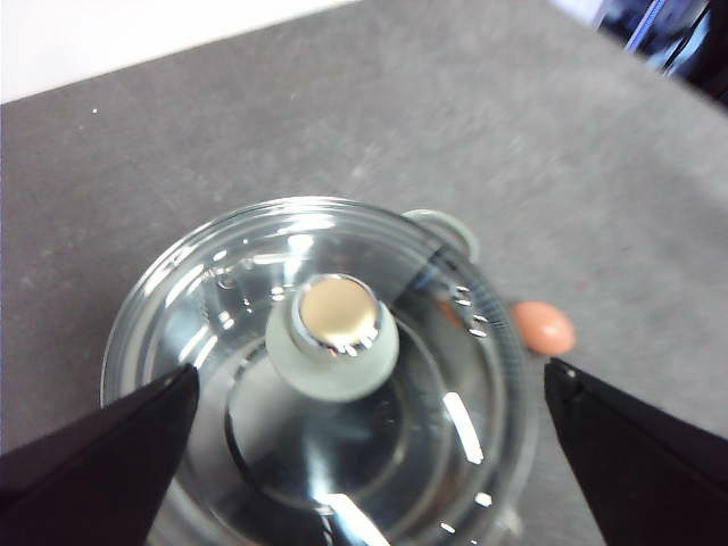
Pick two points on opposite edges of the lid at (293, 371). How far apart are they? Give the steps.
True size ≈ 24.1 cm
Edges: (104, 371), (524, 371)
Size in pixels = 524 - 104 = 420 px
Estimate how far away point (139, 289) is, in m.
0.312
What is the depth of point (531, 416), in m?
0.299
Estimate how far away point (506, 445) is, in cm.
29.7
